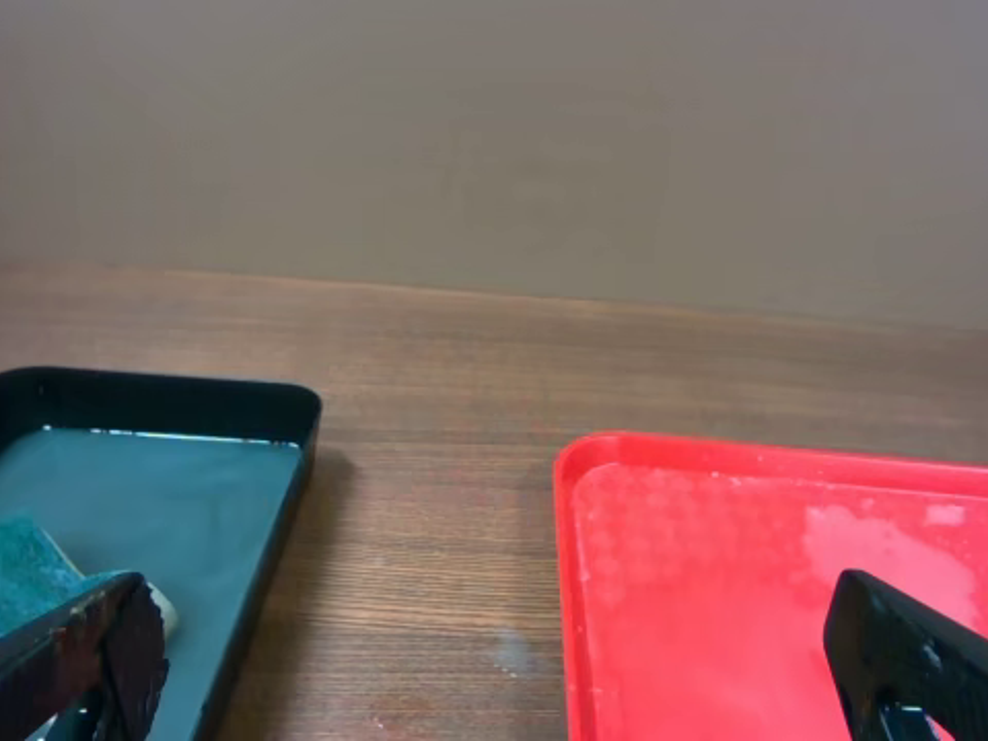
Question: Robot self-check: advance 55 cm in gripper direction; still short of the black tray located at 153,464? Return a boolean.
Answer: False

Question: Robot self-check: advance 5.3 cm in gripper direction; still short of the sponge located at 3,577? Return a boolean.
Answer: True

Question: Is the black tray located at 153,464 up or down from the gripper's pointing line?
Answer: You'd move down.

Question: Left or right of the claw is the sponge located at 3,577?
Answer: I'd say left.

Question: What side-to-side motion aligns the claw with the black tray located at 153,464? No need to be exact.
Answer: It's 19 cm left.

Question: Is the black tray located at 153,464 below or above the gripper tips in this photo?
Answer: In the photo, the black tray located at 153,464 is above the gripper tips.

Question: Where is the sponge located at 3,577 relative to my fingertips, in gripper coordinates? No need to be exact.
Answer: Move 19 cm left, 11 cm down and 13 cm forward.

